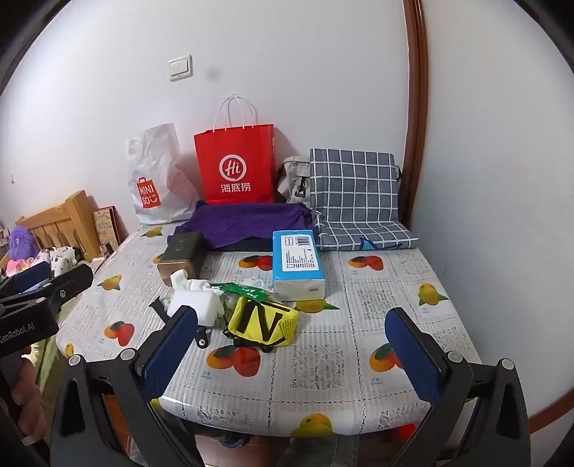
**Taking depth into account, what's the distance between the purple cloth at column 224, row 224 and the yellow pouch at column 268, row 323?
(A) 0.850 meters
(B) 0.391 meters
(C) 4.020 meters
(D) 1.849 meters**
B

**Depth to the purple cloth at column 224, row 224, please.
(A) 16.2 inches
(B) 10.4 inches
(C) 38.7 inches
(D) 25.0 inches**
D

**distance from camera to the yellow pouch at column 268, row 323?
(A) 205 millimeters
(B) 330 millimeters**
B

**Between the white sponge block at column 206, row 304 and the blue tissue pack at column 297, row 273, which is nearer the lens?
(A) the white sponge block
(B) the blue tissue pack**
A

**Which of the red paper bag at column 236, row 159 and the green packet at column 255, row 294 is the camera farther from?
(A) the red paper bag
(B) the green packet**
A

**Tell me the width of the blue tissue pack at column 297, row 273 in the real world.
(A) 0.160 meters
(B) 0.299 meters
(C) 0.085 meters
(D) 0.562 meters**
C

